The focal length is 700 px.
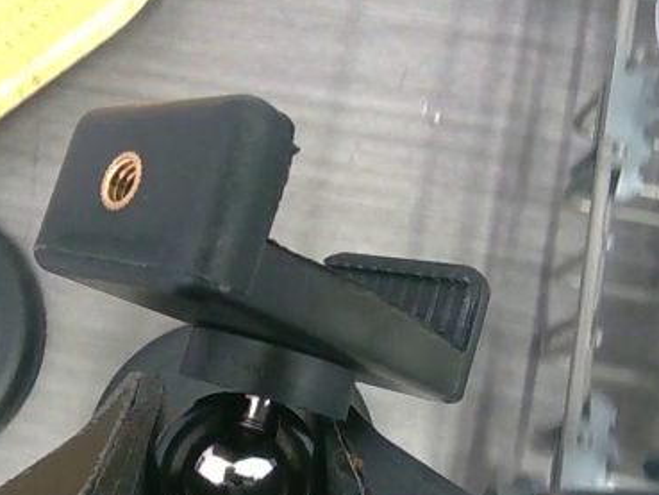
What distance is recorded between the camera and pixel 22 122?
0.300 metres

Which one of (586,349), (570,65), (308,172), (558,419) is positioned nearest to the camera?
(586,349)

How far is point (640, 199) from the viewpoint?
0.303 meters

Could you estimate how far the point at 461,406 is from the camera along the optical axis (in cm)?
28.0

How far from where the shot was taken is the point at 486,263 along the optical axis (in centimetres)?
29.6

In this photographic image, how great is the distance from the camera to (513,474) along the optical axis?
274mm

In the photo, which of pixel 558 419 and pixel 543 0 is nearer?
pixel 558 419

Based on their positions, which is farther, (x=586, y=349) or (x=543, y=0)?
(x=543, y=0)

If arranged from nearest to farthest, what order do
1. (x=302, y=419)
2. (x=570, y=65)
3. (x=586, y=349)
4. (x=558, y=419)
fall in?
(x=302, y=419)
(x=586, y=349)
(x=558, y=419)
(x=570, y=65)

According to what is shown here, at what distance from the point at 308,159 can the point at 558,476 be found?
6.44 inches

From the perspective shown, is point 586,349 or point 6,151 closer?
point 586,349

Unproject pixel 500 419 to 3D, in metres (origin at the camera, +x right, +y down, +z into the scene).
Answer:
(0.067, 0.068, 0.279)

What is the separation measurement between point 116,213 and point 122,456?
1.41 inches

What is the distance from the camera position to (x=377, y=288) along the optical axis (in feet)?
0.446

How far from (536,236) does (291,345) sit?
22.6cm

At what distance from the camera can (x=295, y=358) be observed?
0.098m

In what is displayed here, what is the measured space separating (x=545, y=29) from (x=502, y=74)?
29 millimetres

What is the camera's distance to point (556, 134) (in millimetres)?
313

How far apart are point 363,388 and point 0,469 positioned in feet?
0.489

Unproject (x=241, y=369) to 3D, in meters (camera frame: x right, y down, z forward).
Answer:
(-0.012, 0.017, 0.096)

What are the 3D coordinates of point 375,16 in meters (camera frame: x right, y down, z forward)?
(0.020, -0.101, 0.323)

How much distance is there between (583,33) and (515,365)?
150 millimetres

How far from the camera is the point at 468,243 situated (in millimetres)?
298
